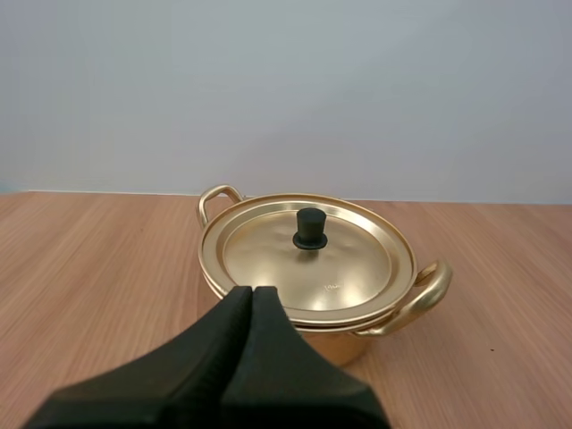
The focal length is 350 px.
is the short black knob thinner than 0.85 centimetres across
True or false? false
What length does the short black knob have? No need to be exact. around 3 centimetres
